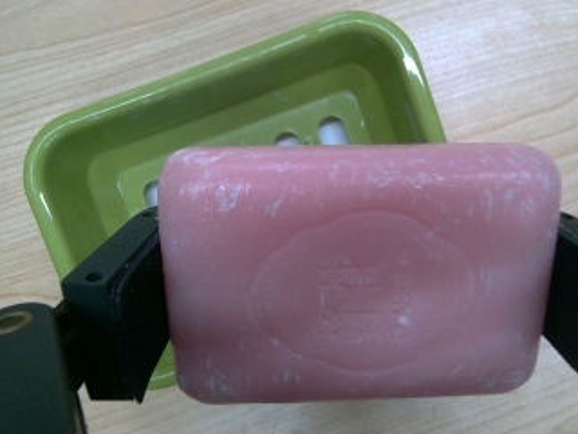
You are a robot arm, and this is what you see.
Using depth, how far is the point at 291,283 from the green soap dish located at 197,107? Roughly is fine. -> 9 centimetres
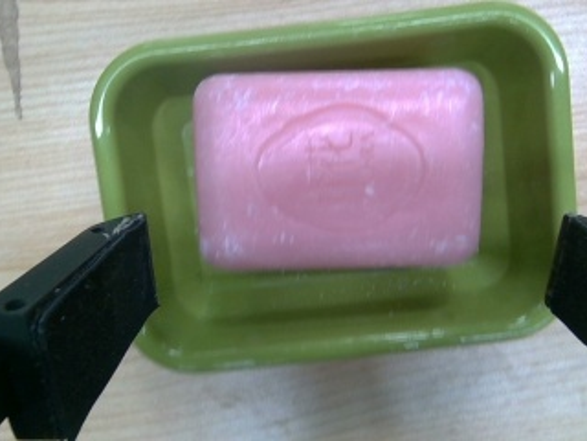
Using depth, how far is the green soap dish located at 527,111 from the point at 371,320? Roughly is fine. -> 8 centimetres
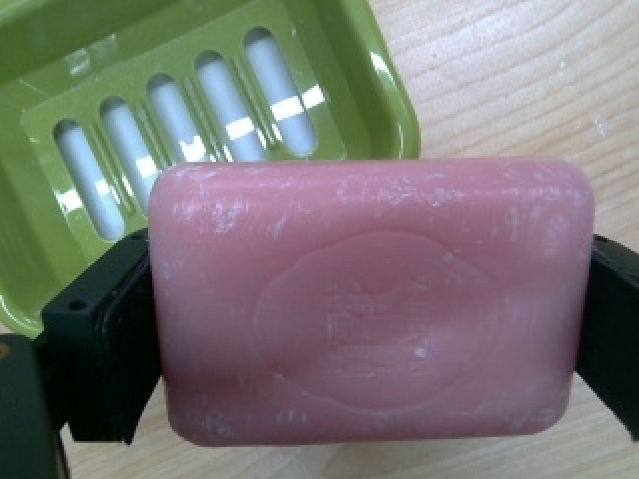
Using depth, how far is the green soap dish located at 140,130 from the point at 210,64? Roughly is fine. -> 3 centimetres
